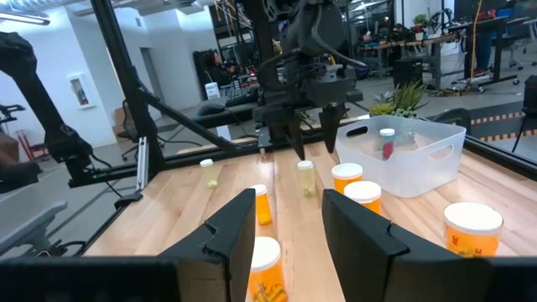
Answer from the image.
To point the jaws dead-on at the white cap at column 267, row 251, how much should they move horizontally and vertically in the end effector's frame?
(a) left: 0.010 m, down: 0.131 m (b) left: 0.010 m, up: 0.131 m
a
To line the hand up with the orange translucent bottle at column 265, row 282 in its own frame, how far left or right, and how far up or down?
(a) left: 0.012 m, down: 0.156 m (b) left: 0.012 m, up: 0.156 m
a
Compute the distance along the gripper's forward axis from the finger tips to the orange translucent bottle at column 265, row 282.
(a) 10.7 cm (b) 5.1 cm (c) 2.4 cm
a
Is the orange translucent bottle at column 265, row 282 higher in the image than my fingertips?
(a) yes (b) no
b
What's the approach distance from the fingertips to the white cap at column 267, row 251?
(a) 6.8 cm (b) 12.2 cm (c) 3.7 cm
b
